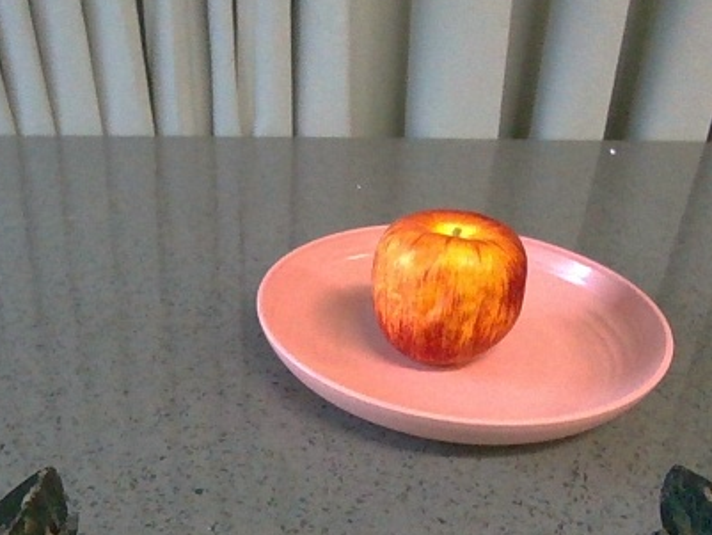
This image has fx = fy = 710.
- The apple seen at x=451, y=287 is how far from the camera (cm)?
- Approx. 30.0 centimeters
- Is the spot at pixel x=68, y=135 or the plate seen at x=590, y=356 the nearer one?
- The plate seen at x=590, y=356
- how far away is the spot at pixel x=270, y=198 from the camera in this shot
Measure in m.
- Approx. 0.558 meters
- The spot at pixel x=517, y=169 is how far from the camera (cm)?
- Approx. 65.9 centimeters
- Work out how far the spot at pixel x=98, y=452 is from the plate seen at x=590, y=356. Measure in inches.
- Approx. 9.0 inches
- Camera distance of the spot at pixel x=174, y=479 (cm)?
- Approx. 25.7 centimeters
